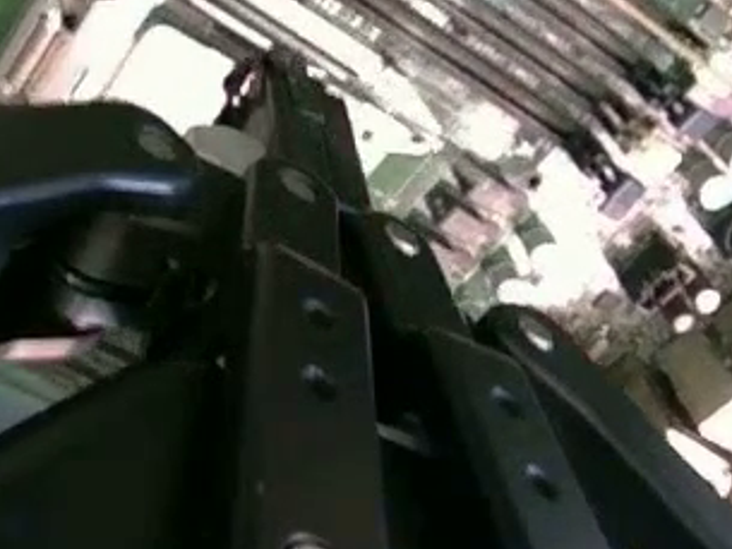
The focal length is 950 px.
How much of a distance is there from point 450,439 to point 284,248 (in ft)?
0.092

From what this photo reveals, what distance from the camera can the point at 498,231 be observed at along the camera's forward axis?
0.797 feet

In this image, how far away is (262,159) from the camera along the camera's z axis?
122 mm

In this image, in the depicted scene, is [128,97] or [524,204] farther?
[524,204]

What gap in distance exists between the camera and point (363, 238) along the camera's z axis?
12.4 centimetres

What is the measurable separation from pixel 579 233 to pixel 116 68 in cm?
12.2

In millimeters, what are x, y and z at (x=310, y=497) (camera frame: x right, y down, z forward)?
(-4, 17, 74)

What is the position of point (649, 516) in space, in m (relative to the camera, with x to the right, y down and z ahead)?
(0.029, 0.025, 0.107)

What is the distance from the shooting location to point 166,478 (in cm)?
7.8

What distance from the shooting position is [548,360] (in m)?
0.122

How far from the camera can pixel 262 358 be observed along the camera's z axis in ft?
0.279

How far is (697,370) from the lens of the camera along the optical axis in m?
0.261

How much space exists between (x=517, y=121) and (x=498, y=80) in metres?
0.013

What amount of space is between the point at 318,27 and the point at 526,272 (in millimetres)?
85

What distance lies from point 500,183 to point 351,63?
4.7cm

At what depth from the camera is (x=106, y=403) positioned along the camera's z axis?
81 millimetres

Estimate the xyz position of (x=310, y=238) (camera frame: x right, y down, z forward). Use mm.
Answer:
(-7, -4, 113)

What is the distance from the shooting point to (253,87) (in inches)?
6.09

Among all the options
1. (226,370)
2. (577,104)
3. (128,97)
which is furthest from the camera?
(577,104)

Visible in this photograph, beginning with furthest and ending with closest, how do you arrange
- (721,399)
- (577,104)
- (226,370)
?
(721,399), (577,104), (226,370)

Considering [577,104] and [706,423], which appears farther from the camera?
[706,423]

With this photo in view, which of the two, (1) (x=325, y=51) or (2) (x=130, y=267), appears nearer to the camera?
(2) (x=130, y=267)

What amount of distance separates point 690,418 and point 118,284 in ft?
0.610
